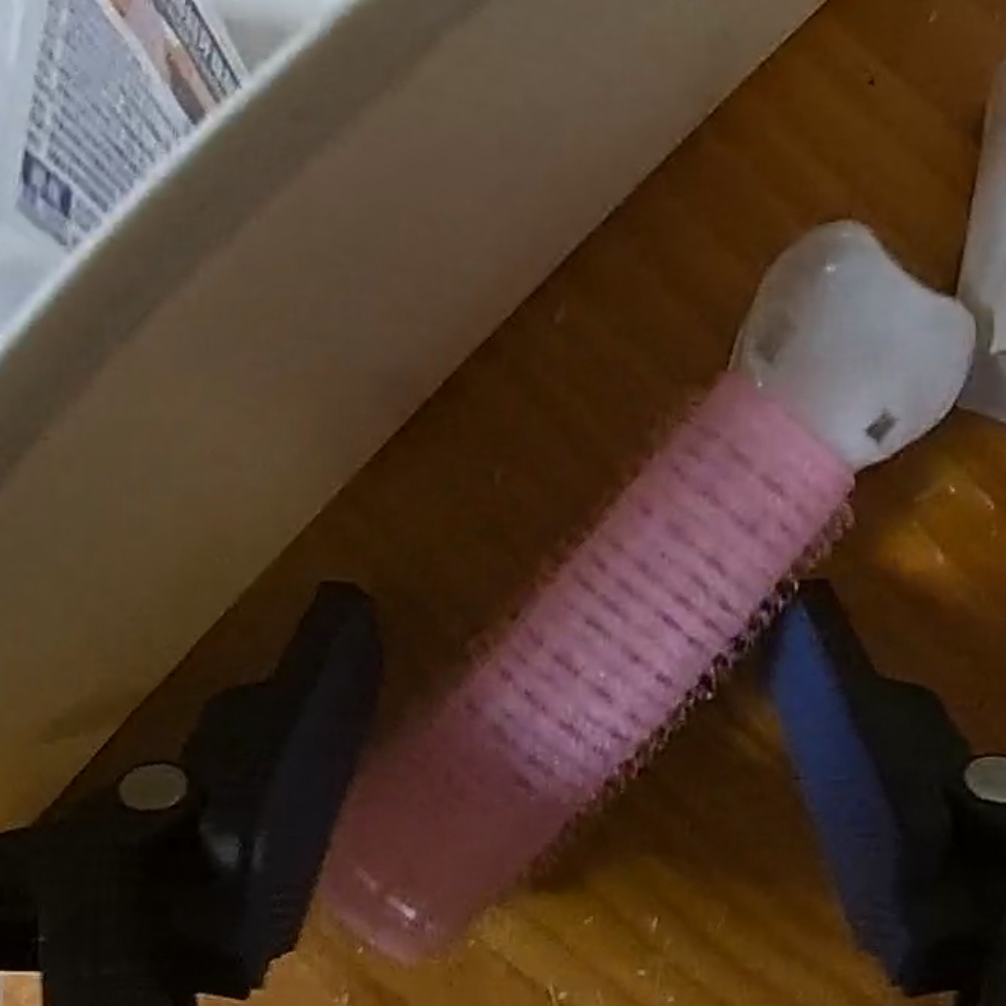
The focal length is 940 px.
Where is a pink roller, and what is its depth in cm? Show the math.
Pixel: (735, 504)
Edge pixels: (572, 550), (719, 670)
Span in the image = √((719 − 572)² + (670 − 550)²) = 190 px
Actual span ≈ 2.2 cm
Distance from the camera = focal length × actual span ÷ span in the image = 940 × 2.2 ÷ 190 = 10.9 cm
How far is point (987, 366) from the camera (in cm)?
11.4
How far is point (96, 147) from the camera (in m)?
0.069
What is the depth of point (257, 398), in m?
0.075
